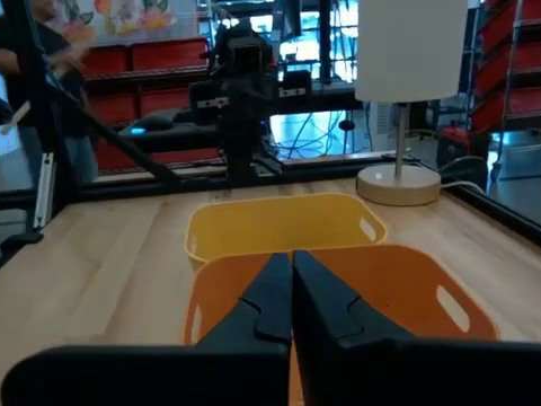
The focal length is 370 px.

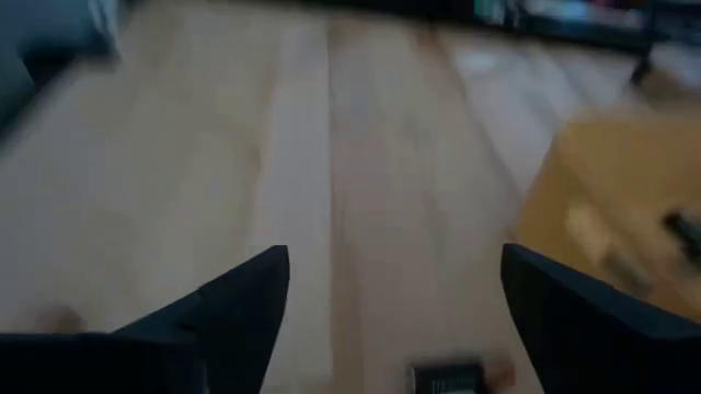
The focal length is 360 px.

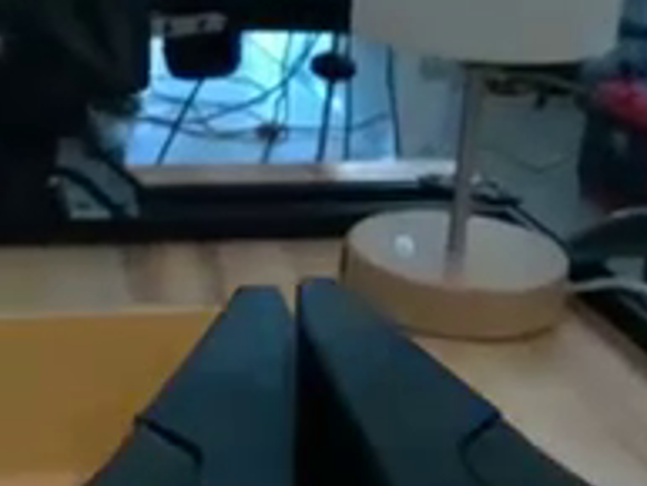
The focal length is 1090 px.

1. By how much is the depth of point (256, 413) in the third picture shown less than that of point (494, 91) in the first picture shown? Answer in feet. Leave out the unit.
10.2
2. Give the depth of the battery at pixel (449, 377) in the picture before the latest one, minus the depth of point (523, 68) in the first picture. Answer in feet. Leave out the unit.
-9.6
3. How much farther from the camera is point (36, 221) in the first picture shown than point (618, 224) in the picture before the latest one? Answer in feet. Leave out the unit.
1.6
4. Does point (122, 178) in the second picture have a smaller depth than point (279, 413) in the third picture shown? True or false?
False
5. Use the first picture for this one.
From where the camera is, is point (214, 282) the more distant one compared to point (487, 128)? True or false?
False
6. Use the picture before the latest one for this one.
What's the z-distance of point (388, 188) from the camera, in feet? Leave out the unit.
0.8
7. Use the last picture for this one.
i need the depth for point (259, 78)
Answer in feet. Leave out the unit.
4.6
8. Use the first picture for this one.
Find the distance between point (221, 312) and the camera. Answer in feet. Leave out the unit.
1.1
